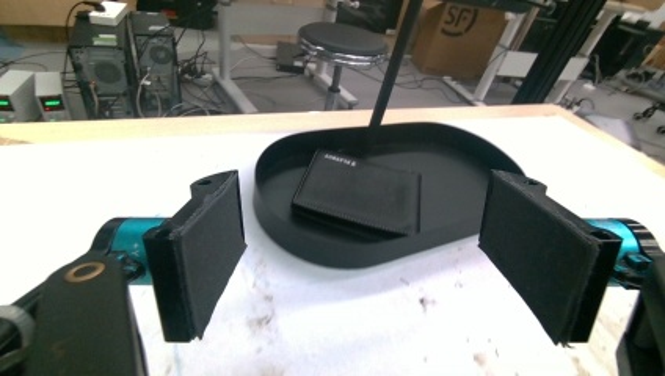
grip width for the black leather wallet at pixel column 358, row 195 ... 11.0cm
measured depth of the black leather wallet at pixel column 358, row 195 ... 31.1cm
